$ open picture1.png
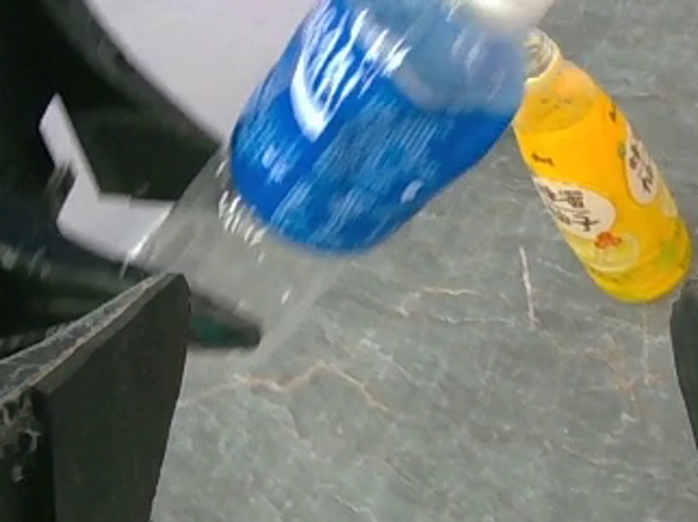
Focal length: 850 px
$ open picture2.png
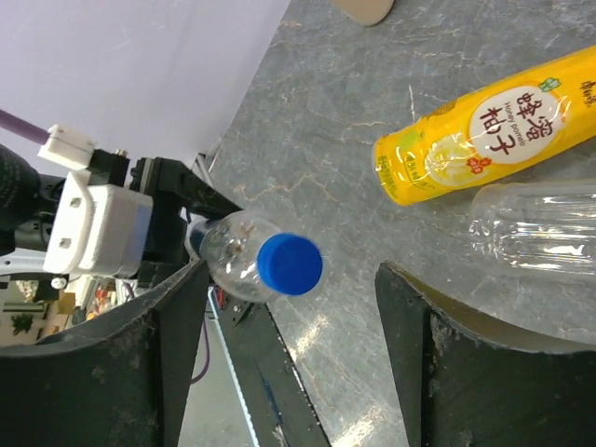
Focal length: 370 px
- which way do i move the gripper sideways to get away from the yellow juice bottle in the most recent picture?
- Left
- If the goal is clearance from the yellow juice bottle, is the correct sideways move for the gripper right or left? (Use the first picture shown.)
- Left
